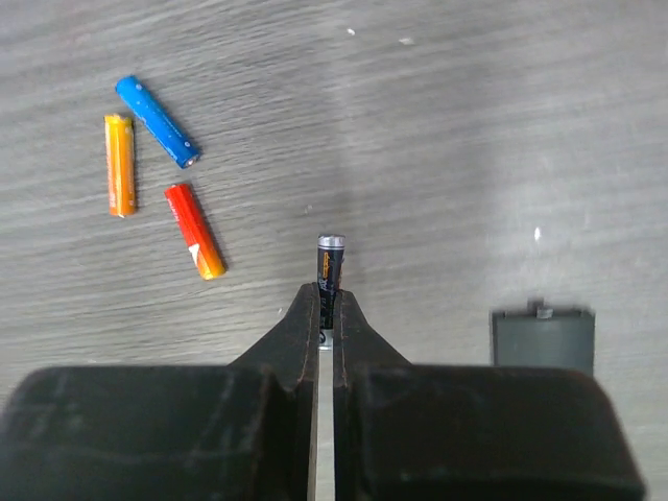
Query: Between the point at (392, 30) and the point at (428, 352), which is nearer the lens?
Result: point at (392, 30)
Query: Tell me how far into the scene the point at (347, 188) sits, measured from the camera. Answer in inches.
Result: 6.7
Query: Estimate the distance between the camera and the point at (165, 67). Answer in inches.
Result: 6.7
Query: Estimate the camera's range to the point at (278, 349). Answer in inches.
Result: 3.6
